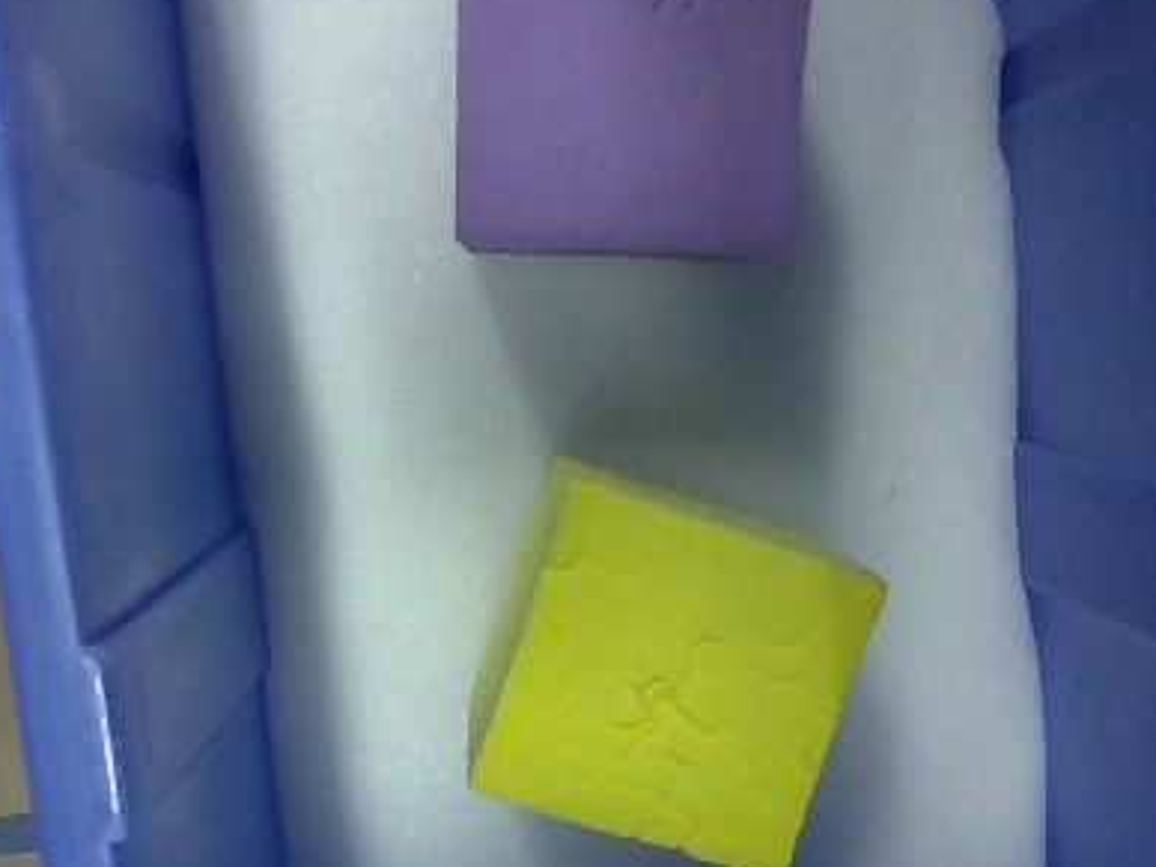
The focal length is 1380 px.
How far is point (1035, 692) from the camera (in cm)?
30.2
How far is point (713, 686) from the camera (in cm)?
24.4
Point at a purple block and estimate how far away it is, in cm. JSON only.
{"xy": [636, 25], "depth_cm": 22.8}
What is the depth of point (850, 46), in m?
0.28
